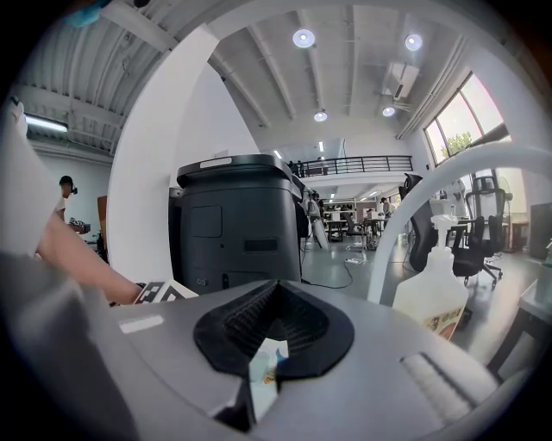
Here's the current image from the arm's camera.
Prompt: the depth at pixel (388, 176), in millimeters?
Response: 4248 mm

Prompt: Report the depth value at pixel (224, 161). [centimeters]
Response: 41 cm

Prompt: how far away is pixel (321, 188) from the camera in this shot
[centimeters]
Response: 564 cm

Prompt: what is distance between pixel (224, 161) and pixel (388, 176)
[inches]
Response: 244 in

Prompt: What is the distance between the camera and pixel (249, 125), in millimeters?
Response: 5129 mm

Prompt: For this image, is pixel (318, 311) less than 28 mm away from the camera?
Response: no

